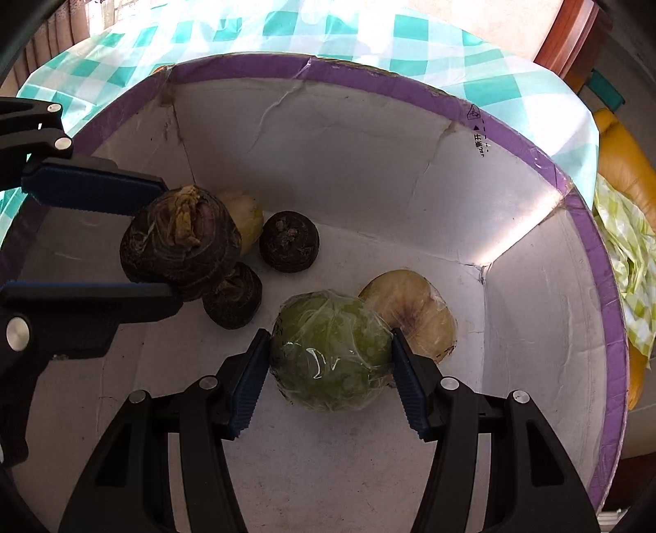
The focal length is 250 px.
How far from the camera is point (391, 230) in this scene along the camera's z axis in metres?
0.18

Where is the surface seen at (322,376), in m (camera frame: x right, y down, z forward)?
(-0.003, 0.040, 0.091)

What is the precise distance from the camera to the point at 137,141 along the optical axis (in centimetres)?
8.4

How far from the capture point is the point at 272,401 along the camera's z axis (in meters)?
0.13

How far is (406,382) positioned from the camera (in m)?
0.09

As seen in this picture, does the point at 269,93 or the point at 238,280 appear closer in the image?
the point at 269,93

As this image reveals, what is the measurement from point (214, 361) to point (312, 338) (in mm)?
78

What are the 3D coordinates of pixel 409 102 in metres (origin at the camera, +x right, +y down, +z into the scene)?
(0.040, -0.085, 0.101)

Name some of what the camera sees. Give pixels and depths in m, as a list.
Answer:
- plastic-wrapped green cabbage [330,348]: 0.093 m
- pale round vegetable [246,217]: 0.131 m
- box [369,82]: 0.095 m

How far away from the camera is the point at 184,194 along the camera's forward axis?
0.06 m

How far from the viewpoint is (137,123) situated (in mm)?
79

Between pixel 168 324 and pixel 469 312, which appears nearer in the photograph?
pixel 168 324

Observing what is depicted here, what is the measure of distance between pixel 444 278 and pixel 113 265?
217 mm

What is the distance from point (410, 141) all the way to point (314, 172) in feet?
0.20

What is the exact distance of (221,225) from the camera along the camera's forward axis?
71mm

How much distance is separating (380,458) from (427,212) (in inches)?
6.38

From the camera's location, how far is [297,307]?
0.356ft

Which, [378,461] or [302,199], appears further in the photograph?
[302,199]
